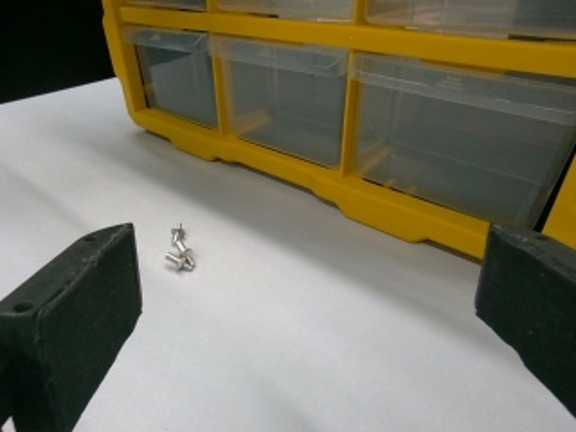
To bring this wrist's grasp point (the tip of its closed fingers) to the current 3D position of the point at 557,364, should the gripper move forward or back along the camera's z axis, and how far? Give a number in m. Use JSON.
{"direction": "back", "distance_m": 0.036}

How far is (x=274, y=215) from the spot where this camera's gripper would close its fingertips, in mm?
162

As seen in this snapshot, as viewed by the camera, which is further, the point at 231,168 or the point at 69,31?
the point at 69,31

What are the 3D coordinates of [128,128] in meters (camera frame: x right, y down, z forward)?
(-0.172, -0.094, 0.416)

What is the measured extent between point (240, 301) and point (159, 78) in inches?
10.06

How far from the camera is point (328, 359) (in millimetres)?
177

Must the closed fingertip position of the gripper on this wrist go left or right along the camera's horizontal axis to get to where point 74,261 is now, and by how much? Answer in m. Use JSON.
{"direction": "left", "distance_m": 0.046}

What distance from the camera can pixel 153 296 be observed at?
211 millimetres

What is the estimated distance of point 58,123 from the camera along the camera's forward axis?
43.3 centimetres

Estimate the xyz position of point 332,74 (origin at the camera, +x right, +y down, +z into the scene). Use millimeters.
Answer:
(26, -83, 231)

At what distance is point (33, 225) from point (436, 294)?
0.265 m

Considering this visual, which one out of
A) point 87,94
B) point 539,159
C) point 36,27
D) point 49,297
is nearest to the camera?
point 49,297

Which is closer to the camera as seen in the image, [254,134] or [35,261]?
[35,261]

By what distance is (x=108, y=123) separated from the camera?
431 mm

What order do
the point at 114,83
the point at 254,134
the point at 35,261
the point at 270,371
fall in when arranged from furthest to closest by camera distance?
the point at 114,83 → the point at 254,134 → the point at 35,261 → the point at 270,371

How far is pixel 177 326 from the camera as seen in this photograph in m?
0.193

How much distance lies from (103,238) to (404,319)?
156 millimetres

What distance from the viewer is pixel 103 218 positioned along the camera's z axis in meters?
0.272

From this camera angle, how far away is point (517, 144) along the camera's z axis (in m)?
0.197

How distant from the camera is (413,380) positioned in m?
0.168

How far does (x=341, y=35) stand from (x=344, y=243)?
122 mm

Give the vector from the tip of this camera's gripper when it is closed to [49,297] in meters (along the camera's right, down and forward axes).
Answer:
(-0.043, 0.007, -0.051)

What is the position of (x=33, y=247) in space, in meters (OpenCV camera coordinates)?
(-0.164, 0.020, 0.246)

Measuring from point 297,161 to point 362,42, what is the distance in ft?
0.326

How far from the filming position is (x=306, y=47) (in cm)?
23.8

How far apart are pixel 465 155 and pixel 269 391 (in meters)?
0.159

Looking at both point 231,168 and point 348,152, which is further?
point 231,168
